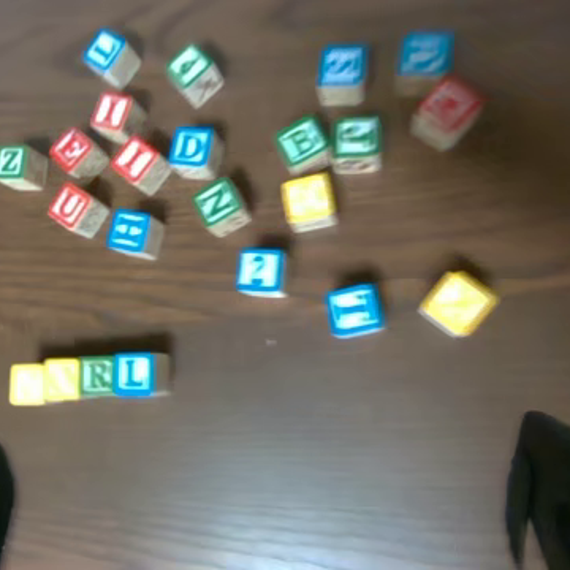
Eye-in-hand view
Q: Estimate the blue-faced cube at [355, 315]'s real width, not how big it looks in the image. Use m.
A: That'd be about 0.034 m.
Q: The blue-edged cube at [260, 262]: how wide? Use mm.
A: Best guess: 32 mm.
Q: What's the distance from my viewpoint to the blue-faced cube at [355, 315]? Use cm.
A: Somewhere near 33.5 cm.
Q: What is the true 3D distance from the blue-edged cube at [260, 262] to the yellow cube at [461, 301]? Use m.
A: About 0.133 m apart.
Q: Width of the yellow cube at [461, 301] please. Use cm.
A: About 3.4 cm.
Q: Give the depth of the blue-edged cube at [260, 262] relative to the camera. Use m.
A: About 0.357 m.
